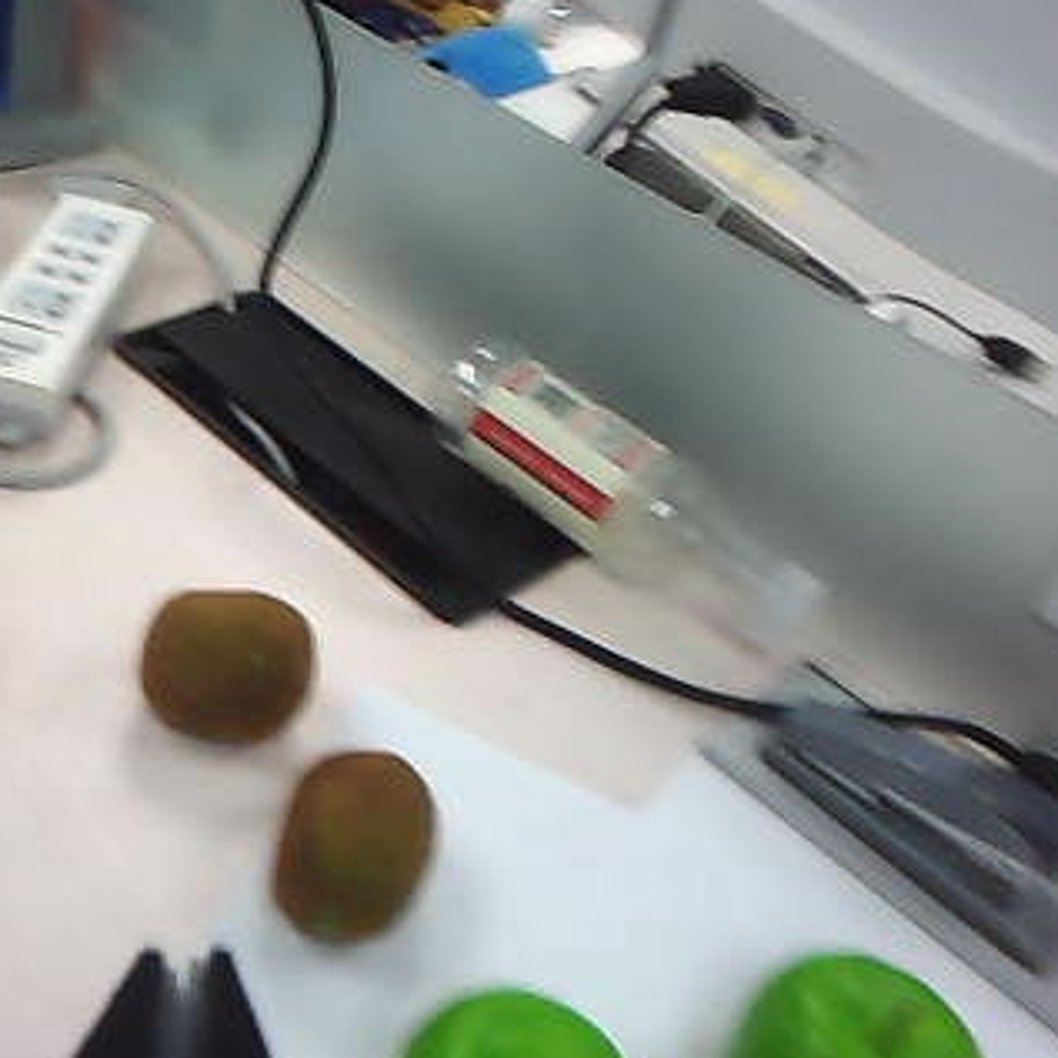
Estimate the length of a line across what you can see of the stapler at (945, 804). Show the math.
Real size ≈ 5.6 cm
Endpoints: (897, 869), (980, 759)
Size in the image = √((980 - 897)² + (869 - 759)²) = 138 px
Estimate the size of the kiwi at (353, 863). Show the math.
Real size ≈ 6.4 cm
Endpoints: (353, 752), (353, 939)
Size in the image = 939 - 752 = 187 px
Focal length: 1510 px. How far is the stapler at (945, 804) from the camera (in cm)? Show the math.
Depth = focal length · real size / size in the image = 1510 · 5.6 / 138 = 61.3 cm
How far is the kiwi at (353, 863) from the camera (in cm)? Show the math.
Depth = focal length · real size / size in the image = 1510 · 6.4 / 187 = 51.7 cm
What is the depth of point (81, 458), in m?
0.747
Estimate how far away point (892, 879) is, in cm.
61.7
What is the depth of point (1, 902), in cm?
54.4
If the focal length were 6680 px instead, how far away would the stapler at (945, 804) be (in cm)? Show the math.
Depth = focal length · real size / size in the image = 6680 · 5.6 / 138 = 271.1 cm
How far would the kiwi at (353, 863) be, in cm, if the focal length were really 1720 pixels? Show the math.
Depth = focal length · real size / size in the image = 1720 · 6.4 / 187 = 58.9 cm
